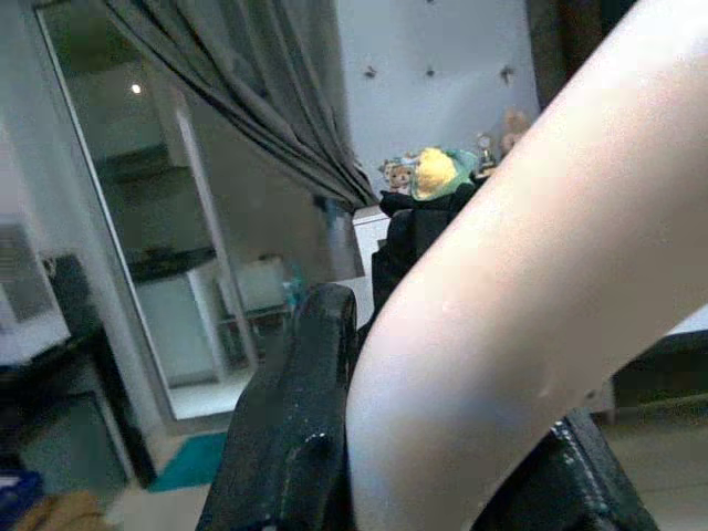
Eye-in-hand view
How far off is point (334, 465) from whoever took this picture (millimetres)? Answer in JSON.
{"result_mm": 55}
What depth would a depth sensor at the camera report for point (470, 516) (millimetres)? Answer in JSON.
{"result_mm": 60}
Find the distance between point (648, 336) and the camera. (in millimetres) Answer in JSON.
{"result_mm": 61}
